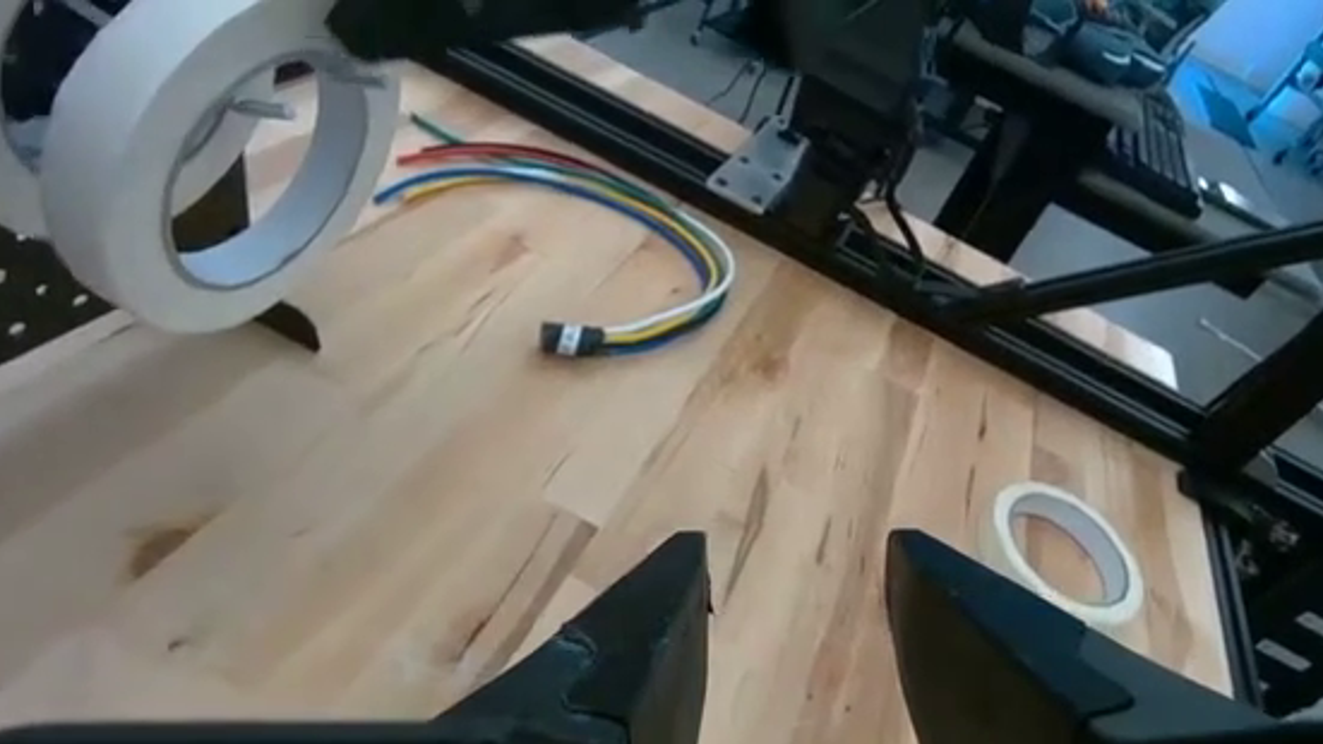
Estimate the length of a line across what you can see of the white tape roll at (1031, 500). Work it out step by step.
Physical size ≈ 10.0 cm
Edge pixels: (995, 504), (1141, 601)
Apparent size = √((1141 − 995)² + (601 − 504)²) = 175 px
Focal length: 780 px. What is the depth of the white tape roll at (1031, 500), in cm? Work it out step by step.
Distance from the camera = focal length × physical size ÷ apparent size = 780 × 10.0 ÷ 175 = 44.6 cm
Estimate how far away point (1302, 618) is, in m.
0.629
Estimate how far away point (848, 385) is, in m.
0.528
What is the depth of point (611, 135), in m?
0.623
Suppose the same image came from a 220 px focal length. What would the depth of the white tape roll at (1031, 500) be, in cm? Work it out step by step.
Distance from the camera = focal length × physical size ÷ apparent size = 220 × 10.0 ÷ 175 = 12.6 cm
